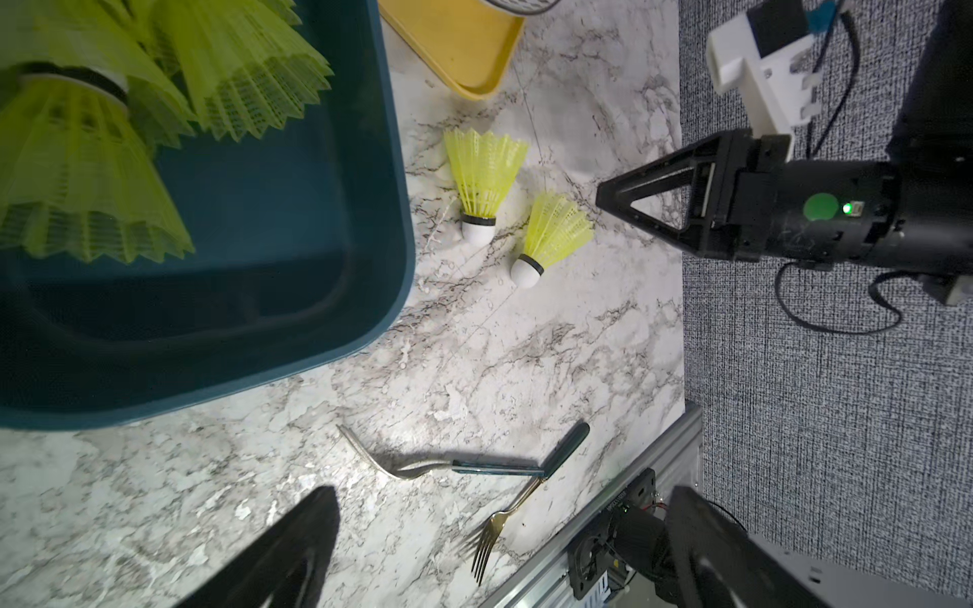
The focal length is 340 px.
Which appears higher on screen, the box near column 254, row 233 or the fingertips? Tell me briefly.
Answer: In the image, the box near column 254, row 233 appears higher than the fingertips.
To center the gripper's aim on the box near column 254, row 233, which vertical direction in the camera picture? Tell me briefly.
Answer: Camera frame says up.
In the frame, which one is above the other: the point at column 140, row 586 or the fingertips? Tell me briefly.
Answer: The fingertips appear above the point at column 140, row 586 in the frame.
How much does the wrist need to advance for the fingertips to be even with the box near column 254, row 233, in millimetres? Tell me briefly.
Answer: The box near column 254, row 233: 122 millimeters.
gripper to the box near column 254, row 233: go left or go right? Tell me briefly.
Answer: Left, no doubt.
